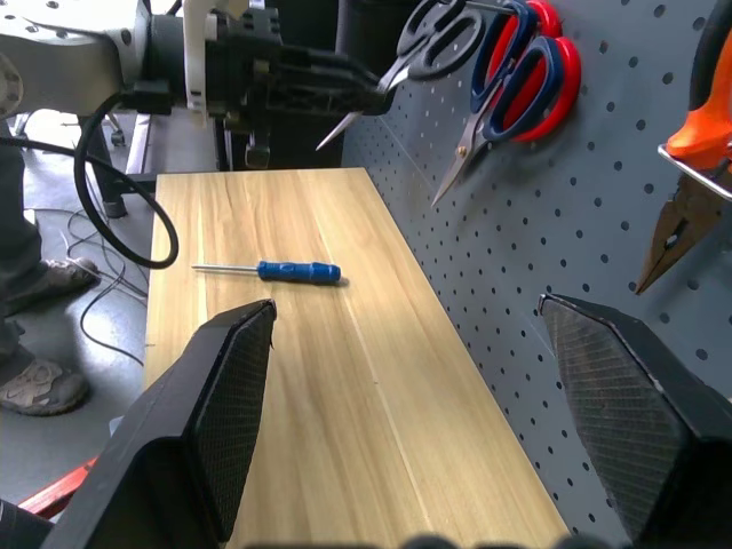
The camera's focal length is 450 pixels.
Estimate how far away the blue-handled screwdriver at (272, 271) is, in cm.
47.3
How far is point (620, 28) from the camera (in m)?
0.235
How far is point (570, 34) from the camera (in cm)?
26.6
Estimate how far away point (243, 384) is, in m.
0.082
